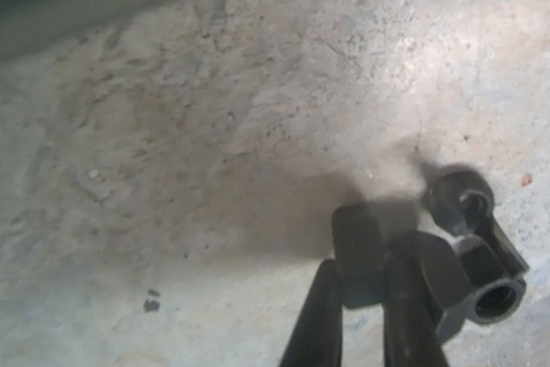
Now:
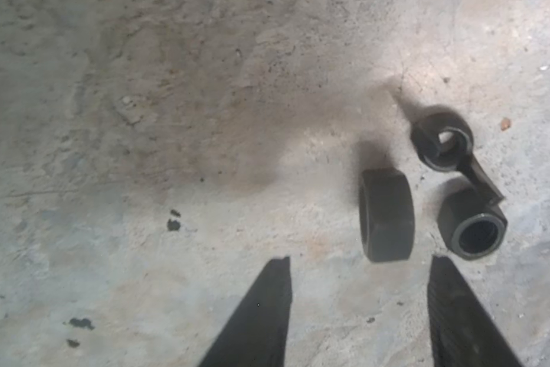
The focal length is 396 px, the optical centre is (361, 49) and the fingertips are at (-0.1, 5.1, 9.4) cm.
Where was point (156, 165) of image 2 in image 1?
[130, 243]
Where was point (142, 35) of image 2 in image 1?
[112, 100]
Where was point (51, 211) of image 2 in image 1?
[0, 301]
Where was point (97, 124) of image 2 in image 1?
[56, 203]
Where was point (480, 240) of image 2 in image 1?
[496, 303]
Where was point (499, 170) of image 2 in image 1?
[516, 226]
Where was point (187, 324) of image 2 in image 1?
out of view
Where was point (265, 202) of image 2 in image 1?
[259, 274]
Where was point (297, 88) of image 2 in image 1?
[299, 153]
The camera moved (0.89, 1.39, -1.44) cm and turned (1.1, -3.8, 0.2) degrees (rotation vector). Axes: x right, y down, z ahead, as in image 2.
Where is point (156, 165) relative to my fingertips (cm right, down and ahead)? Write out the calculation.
Match in image 1: (130, 243)
Lens distortion: small
With the camera's turn undone = (130, 243) rotated by (-1.1, 3.8, -0.2) degrees = (163, 246)
Disparity in y = 246 - 165 = 81 px
Pixels from centre = 246 - 49 = 197 px
Depth = (focal length * move down - pixels from centre * move ahead) / disparity = (396 * 1.39 - 197 * (-1.44)) / 81 = (550.44 - (-283.68)) / 81 = 834.12 / 81 = 10.3 cm
Right of the camera ~ -5.3 cm
Down from the camera ~ 2.8 cm
Offset = (right, down, depth) - fingertips = (-5.3, 2.8, 10.3) - (-0.1, 5.1, 9.4) = (-5.2, -2.3, 0.9) cm
Between the fingers? no
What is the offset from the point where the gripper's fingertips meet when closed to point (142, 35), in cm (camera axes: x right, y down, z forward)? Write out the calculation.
Match in image 1: (112, 100)
Lens distortion: small
With the camera's turn undone = (112, 100) rotated by (-1.1, 3.8, -0.2) degrees = (147, 106)
Disparity in y = 106 - 35 = 71 px
Pixels from centre = 106 - 49 = 57 px
Depth = (focal length * move down - pixels from centre * move ahead) / disparity = (396 * 1.39 - 57 * (-1.44)) / 71 = (550.44 - (-82.08)) / 71 = 632.52 / 71 = 8.9 cm
Right of the camera = (x - centre x) * depth / focal length = (142 - 361) * 8.9 / 396 = -4.9 cm
Down from the camera = (y - centre y) * depth / focal length = (35 - 49) * 8.9 / 396 = -0.3 cm
Offset = (right, down, depth) - fingertips = (-4.9, -0.3, 8.9) - (-0.1, 5.1, 9.4) = (-4.8, -5.4, -0.5) cm
Between the fingers? no
